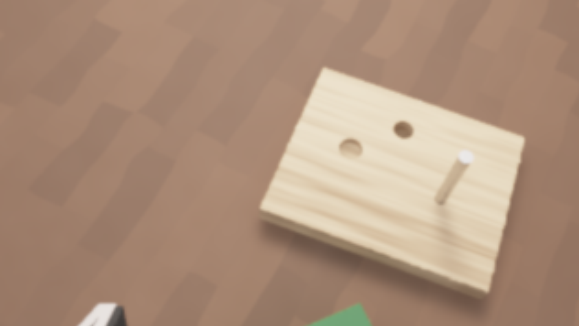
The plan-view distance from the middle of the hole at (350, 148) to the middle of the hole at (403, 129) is 1.2 inches.
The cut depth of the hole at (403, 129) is 0.4 inches.
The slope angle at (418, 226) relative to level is 0°.
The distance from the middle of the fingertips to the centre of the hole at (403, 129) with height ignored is 5.8 inches.
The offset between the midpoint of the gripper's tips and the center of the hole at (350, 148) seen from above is 5.0 inches.
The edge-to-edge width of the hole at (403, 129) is 0.4 inches.
